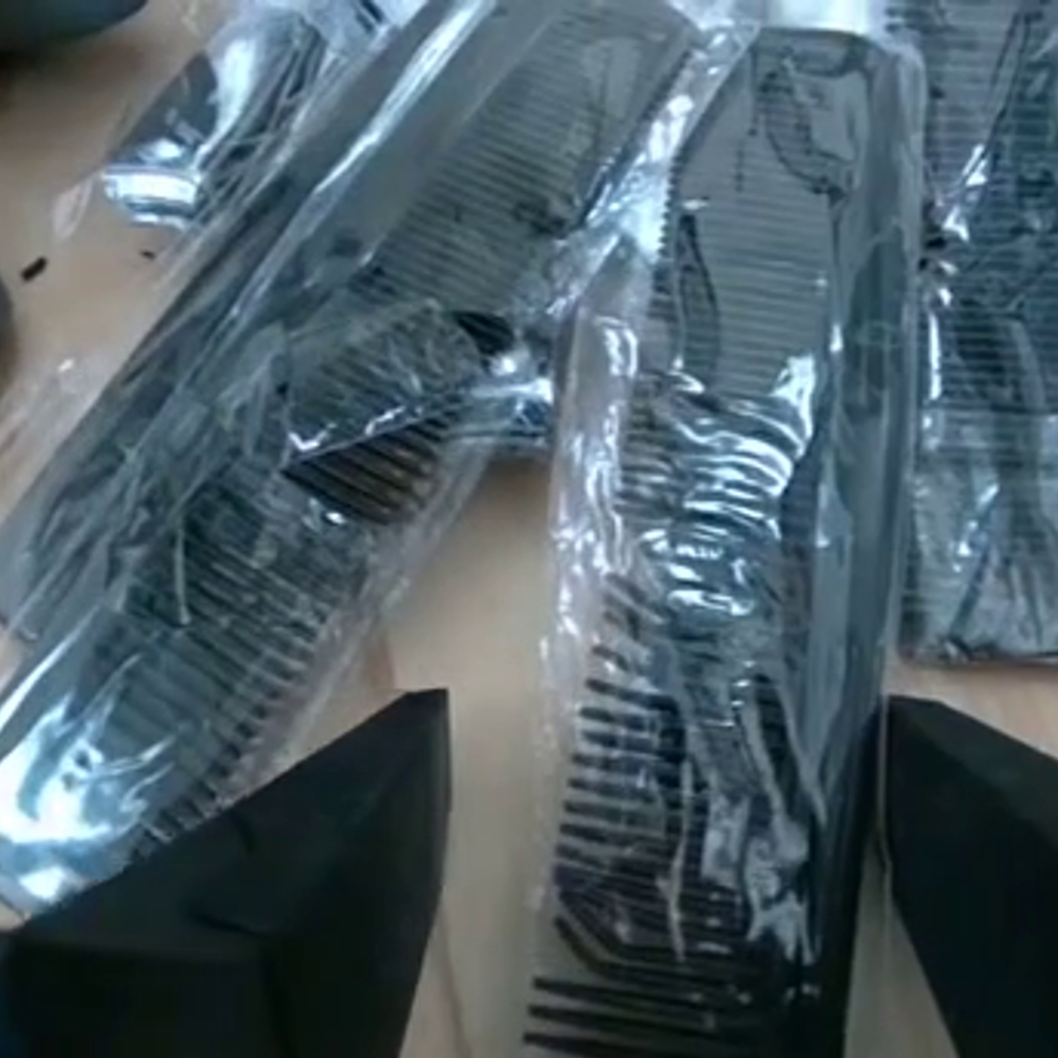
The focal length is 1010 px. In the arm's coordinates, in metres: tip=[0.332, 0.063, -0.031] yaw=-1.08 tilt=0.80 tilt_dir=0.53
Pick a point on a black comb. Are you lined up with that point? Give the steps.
Black comb: at (693, 982)
Going straight down, the gripper lands at: (661, 728)
Error right in the image ≈ 0.001 m
Error up in the image ≈ -0.026 m
Image right, in the arm's axes = (cos(yaw), sin(yaw)) = (cos(-1.08), sin(-1.08)) = (0.471, -0.882)
Image up, in the arm's axes = (-sin(yaw), cos(yaw)) = (0.882, 0.471)
Move = error right × image right + error up × image up = 0.001 × (0.471, -0.882) + (-0.026) × (0.882, 0.471) = (-0.022, -0.013) m
New position = tip + move = (0.332, 0.063) + (-0.022, -0.013) = (0.310, 0.050) m
Distance to move = √((-0.022)² + (-0.013)²) = 0.026 m
Lined up (within 0.02 m)? 0.026 ≥ 0.02, so no
